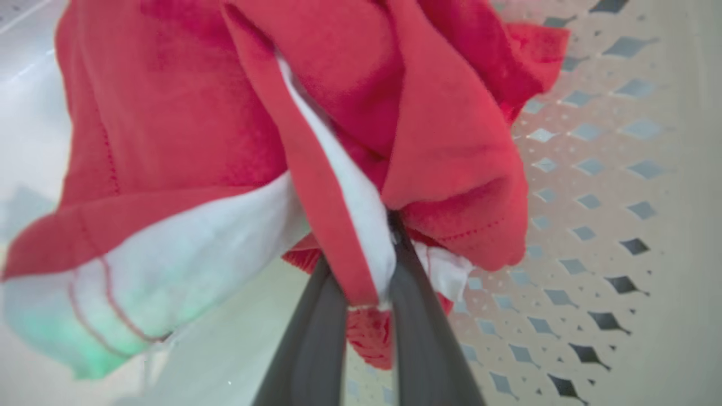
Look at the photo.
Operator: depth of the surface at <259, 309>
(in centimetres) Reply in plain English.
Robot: Seen from the camera, the surface at <259, 309> lies at a depth of 15.9 centimetres.
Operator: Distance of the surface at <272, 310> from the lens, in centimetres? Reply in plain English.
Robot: Measured from the camera, the surface at <272, 310> is 16.1 centimetres away.
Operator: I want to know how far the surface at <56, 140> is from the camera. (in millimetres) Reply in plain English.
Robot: The z-distance from the camera to the surface at <56, 140> is 108 millimetres.
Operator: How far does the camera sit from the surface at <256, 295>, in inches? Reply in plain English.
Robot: The surface at <256, 295> appears at a camera distance of 6.2 inches.
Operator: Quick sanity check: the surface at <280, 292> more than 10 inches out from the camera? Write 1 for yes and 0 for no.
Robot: 0
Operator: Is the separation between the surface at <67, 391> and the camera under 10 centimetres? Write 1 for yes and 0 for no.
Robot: 0
